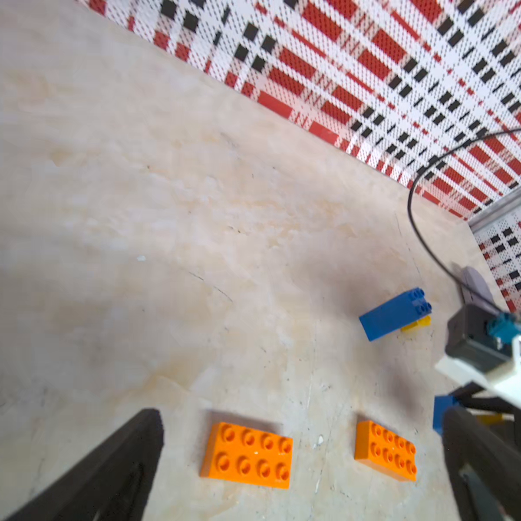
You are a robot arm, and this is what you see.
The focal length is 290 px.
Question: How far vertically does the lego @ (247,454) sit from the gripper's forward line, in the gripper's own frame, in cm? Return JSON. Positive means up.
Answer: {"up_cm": -12.5}

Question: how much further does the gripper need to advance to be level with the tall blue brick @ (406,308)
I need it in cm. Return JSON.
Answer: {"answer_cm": 20.8}

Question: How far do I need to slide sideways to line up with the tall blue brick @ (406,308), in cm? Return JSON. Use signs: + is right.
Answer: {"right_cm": 12.0}

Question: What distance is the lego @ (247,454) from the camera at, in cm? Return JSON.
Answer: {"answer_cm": 21.0}

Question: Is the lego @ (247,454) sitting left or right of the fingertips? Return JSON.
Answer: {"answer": "left"}

